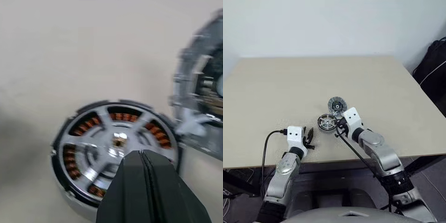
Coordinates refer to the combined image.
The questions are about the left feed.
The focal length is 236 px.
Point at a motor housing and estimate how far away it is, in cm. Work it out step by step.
Location: (115, 157)
Edges: (58, 180), (164, 116)
Span in pixels = √((164 - 58)² + (180 - 116)²) = 124 px
True span ≈ 8.1 cm
Depth = focal length · true span / span in pixels = 236 · 8.1 / 124 = 15.4 cm
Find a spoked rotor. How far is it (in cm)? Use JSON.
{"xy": [117, 140], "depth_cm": 14.6}
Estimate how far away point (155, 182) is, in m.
0.071
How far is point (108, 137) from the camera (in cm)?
14.9
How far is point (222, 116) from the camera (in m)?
0.134
